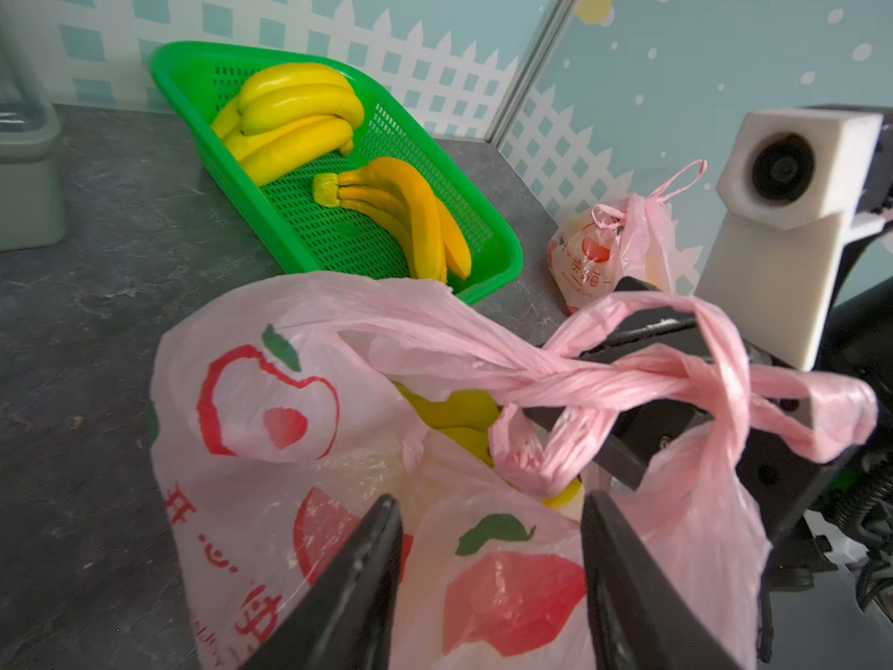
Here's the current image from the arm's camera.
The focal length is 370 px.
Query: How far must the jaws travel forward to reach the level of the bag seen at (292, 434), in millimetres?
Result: About 39 millimetres along the axis.
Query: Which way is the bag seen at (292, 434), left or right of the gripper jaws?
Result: Left for the bag seen at (292, 434).
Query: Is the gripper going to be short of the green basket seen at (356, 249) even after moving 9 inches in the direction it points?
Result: Yes.
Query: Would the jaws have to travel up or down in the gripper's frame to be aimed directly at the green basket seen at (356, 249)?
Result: In the gripper's own frame, pointing straight at the green basket seen at (356, 249) requires the gripper to move down.
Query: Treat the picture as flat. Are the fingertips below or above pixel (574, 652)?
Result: In the picture, the fingertips are above pixel (574, 652).
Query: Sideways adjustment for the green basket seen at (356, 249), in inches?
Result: 6.5 inches to the left to line up with the green basket seen at (356, 249).
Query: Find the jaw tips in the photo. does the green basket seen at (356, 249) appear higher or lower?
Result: In the photo, the green basket seen at (356, 249) appears higher than the jaw tips.
